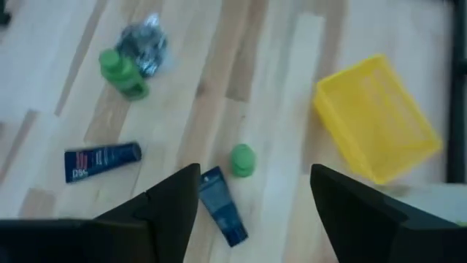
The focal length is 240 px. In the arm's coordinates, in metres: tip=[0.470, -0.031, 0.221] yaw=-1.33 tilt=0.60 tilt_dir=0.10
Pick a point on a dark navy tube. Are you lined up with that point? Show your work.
Dark navy tube: at (214, 194)
Spot straight below the gripper: (225, 184)
Offset right in the picture ≈ -0.014 m
Offset up in the picture ≈ -0.013 m
Picture right, in the arm's axes = (cos(yaw), sin(yaw)) = (cos(-1.33), sin(-1.33)) = (0.238, -0.971)
Picture up, in the arm's axes = (-sin(yaw), cos(yaw)) = (0.971, 0.238)
Move = offset right × picture right + offset up × picture up = -0.014 × (0.238, -0.971) + (-0.013) × (0.971, 0.238) = (-0.016, 0.011) m
Goal = tip + move = (0.470, -0.031) + (-0.016, 0.011) = (0.454, -0.020) m
Length of the move = √((-0.016)² + 0.011²) = 0.019 m
Lined up (within 0.02 m)? 0.019 < 0.02, so yes
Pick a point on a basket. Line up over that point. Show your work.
Basket: at (384, 136)
Spot straight below the gripper: (225, 184)
Offset right in the picture ≈ 0.248 m
Offset up in the picture ≈ 0.075 m
Picture right, in the arm's axes = (cos(yaw), sin(yaw)) = (cos(-1.33), sin(-1.33)) = (0.238, -0.971)
Picture up, in the arm's axes = (-sin(yaw), cos(yaw)) = (0.971, 0.238)
Move = offset right × picture right + offset up × picture up = 0.248 × (0.238, -0.971) + 0.075 × (0.971, 0.238) = (0.132, -0.223) m
Goal = tip + move = (0.470, -0.031) + (0.132, -0.223) = (0.602, -0.254) m
Length of the move = √(0.132² + (-0.223)²) = 0.259 m
Lined up already (within 0.02 m)? 0.259 ≥ 0.02, so no
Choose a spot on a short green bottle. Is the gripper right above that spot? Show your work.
Short green bottle: at (119, 69)
Spot straight below the gripper: (225, 184)
Offset right in the picture ≈ -0.128 m
Offset up in the picture ≈ 0.125 m
Picture right, in the arm's axes = (cos(yaw), sin(yaw)) = (cos(-1.33), sin(-1.33)) = (0.238, -0.971)
Picture up, in the arm's axes = (-sin(yaw), cos(yaw)) = (0.971, 0.238)
Move = offset right × picture right + offset up × picture up = -0.128 × (0.238, -0.971) + 0.125 × (0.971, 0.238) = (0.091, 0.154) m
Goal = tip + move = (0.470, -0.031) + (0.091, 0.154) = (0.561, 0.123) m
Length of the move = √(0.091² + 0.154²) = 0.179 m
Lined up (within 0.02 m)? 0.179 ≥ 0.02, so no
